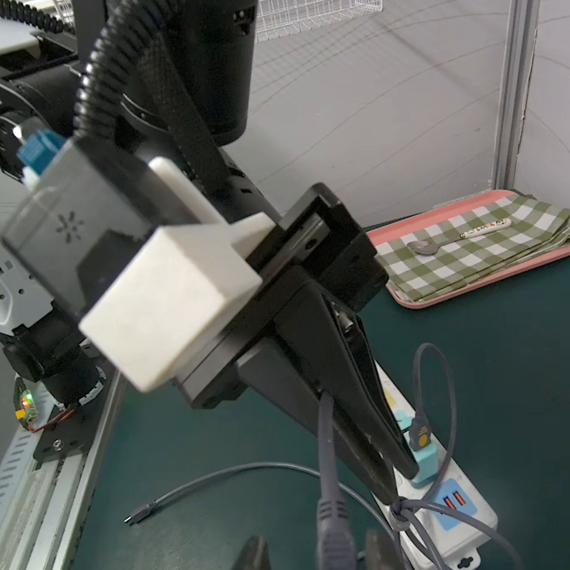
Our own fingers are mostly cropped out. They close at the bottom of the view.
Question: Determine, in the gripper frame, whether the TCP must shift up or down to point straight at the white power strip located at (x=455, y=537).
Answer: Down.

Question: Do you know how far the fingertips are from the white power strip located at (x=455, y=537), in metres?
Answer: Approximately 0.29 m.

